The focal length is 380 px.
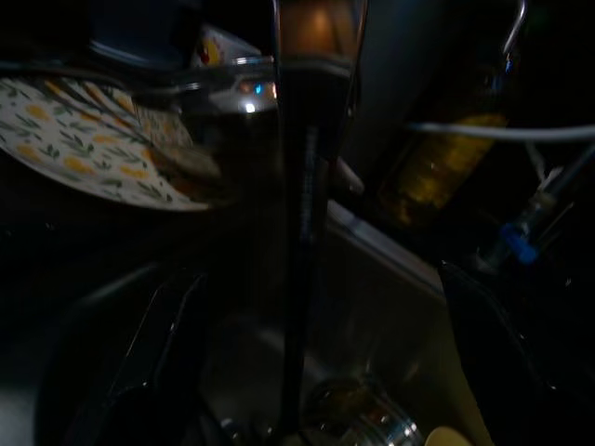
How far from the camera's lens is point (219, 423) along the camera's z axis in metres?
0.381

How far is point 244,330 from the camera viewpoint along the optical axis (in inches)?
17.88

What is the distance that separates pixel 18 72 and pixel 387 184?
1.296 ft

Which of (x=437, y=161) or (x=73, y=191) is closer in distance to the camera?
(x=73, y=191)

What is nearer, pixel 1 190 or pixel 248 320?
pixel 1 190

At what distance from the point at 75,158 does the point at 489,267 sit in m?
0.438

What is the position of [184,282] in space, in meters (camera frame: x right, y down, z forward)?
(-0.026, 0.016, 0.088)

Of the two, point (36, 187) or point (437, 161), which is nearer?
point (36, 187)

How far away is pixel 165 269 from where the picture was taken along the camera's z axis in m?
0.260

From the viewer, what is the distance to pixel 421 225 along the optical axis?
0.471 meters

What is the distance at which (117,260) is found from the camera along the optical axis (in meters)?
0.220

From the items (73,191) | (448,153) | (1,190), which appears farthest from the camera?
(448,153)

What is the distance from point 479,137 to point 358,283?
0.683 feet

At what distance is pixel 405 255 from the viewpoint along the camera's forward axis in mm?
435

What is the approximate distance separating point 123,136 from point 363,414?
0.386 m

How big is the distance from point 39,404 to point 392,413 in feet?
1.210

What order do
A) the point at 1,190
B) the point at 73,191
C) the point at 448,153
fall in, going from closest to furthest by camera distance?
the point at 1,190
the point at 73,191
the point at 448,153

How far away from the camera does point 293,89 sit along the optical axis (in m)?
0.074

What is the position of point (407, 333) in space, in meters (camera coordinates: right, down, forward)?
(0.137, 0.144, 0.444)

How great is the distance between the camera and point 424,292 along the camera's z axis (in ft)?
1.388

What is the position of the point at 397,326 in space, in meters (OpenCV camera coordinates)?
(0.125, 0.136, 0.446)

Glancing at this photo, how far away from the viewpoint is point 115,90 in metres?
0.342

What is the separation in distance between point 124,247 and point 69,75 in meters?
0.196
